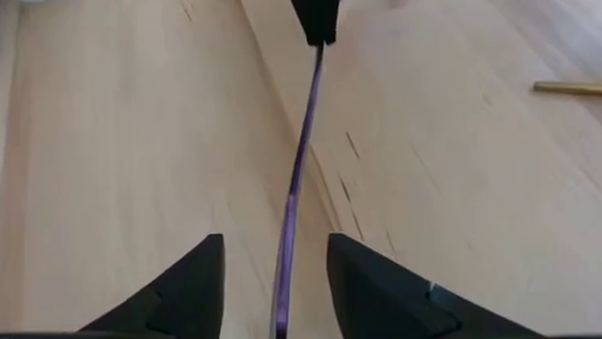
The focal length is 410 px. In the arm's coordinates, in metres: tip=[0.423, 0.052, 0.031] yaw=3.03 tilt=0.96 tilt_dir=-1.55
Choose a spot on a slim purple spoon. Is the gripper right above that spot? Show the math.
Slim purple spoon: pixel (293, 189)
Going straight down, the gripper lands at: (295, 295)
Error right in the image ~ 0.002 m
Error up in the image ~ 0.044 m
Image right, in the arm's axes = (cos(yaw), sin(yaw)) = (cos(3.03), sin(3.03)) = (-0.994, 0.111)
Image up, in the arm's axes = (-sin(yaw), cos(yaw)) = (-0.111, -0.994)
Move = error right * image right + error up * image up = 0.002 * (-0.994, 0.111) + 0.044 * (-0.111, -0.994) = (-0.007, -0.044) m
New position = tip + move = (0.423, 0.052) + (-0.007, -0.044) = (0.416, 0.008) m
Distance to move = sqrt((-0.007)**2 + (-0.044)**2) = 0.045 m
Lined up (within 0.02 m)? 0.045 >= 0.02, so no
